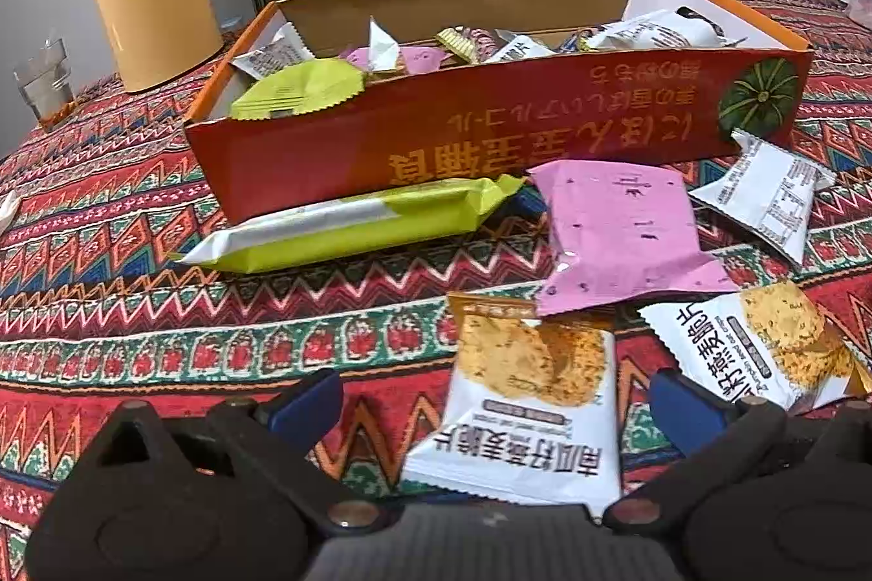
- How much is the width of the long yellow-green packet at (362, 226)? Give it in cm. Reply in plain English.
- In reality, the long yellow-green packet at (362, 226) is 2.3 cm wide.
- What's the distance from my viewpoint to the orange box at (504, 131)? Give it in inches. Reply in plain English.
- In camera coordinates, the orange box at (504, 131) has a depth of 8.3 in.
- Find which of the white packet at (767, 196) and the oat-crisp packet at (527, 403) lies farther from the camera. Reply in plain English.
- Of the two, the white packet at (767, 196) and the oat-crisp packet at (527, 403), the farther is the white packet.
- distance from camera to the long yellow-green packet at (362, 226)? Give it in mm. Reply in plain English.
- From where the picture was taken, the long yellow-green packet at (362, 226) is about 183 mm away.
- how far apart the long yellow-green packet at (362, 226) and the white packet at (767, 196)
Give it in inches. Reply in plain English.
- In the real scene, the long yellow-green packet at (362, 226) and the white packet at (767, 196) are separated by 6.9 in, point to point.
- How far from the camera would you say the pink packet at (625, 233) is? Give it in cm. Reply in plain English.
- In camera coordinates, the pink packet at (625, 233) has a depth of 18.3 cm.
